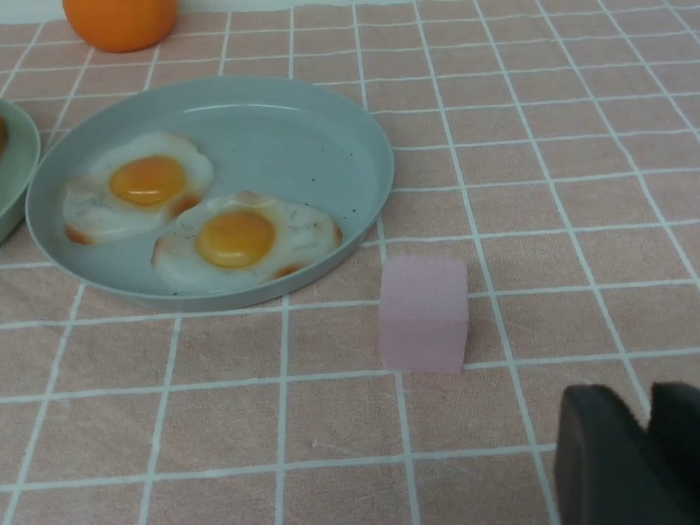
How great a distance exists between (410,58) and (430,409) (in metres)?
0.28

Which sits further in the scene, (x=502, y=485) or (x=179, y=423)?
(x=179, y=423)

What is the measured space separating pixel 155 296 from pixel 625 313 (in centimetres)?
20.3

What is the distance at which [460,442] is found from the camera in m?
0.25

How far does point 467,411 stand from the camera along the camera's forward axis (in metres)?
0.26

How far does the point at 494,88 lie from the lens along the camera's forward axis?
1.399ft

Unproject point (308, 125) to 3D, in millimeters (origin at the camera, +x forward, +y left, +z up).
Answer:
(397, 25, 82)

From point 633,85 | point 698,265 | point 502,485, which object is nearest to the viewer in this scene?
point 502,485

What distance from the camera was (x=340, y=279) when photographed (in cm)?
30.9

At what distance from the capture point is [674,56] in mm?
445

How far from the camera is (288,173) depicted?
0.37 meters

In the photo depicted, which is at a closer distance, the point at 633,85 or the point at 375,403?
the point at 375,403

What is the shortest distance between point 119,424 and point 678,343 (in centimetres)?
23.0

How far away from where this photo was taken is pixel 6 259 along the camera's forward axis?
1.085 feet

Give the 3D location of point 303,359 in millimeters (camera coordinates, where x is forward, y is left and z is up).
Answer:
(277, 19, -41)

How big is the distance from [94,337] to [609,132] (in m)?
0.30

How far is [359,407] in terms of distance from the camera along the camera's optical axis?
25.9cm

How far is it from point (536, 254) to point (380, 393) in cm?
10.9

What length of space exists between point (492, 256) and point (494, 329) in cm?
4.6

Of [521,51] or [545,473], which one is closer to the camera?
[545,473]

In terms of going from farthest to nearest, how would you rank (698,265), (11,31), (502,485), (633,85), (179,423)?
(11,31)
(633,85)
(698,265)
(179,423)
(502,485)

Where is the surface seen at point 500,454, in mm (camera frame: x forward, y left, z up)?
(242, -55, -71)

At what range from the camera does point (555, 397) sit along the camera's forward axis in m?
0.26
